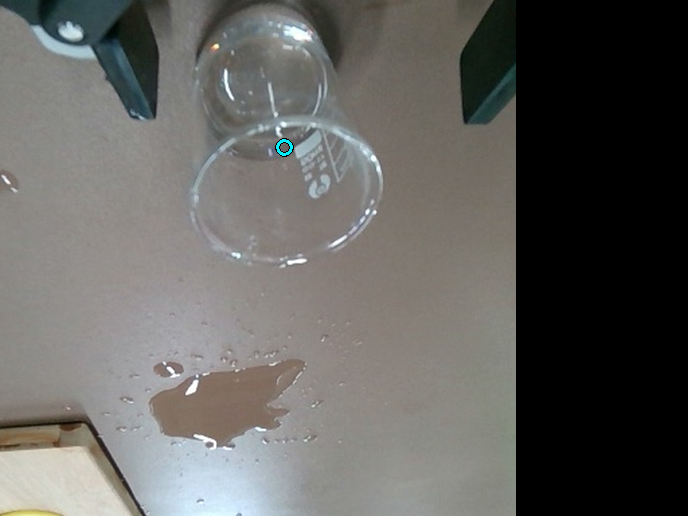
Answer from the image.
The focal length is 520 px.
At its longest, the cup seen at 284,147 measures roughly 8.3cm.
